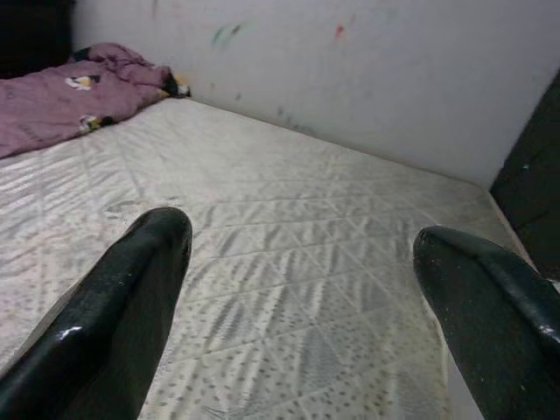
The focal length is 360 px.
How far back from the lens is the surface at column 495, row 202?
Roughly 1.209 m.
Work out whether the surface at column 298, row 303 or the surface at column 321, row 242 is the more distant one.
The surface at column 321, row 242.
Estimate the distance from the camera to the surface at column 322, row 240.
Roughly 0.811 m.
Roughly how far is the surface at column 140, row 258 from the surface at column 295, row 286 in the actual scene?
Roughly 0.608 m.
Give me the range from the camera to the surface at column 295, row 286.
Roughly 0.663 m.
